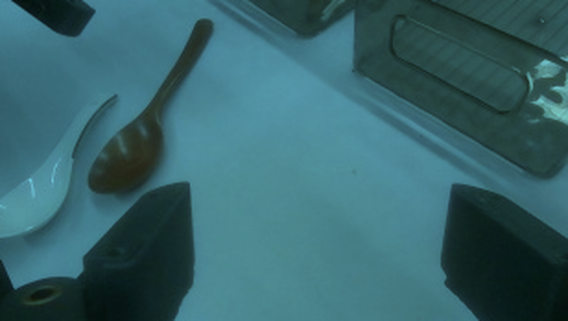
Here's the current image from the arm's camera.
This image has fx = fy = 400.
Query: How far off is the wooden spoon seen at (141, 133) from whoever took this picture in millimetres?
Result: I'd say 266 mm.
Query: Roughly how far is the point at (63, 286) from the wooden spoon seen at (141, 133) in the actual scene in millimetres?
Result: They're about 213 mm apart.
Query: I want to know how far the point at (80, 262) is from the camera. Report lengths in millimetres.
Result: About 230 mm from the camera.
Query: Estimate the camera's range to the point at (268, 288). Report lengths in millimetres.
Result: 210 mm.
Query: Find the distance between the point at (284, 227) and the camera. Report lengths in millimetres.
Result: I'd estimate 230 mm.
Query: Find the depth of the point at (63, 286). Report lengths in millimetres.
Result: The camera is 65 mm from the point at (63, 286).
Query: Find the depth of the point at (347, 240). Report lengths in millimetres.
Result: Estimated at 221 mm.
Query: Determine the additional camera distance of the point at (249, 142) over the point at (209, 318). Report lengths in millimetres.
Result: The point at (249, 142) is 66 mm farther back.
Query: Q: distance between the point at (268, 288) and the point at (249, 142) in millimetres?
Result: Straight line: 101 mm.
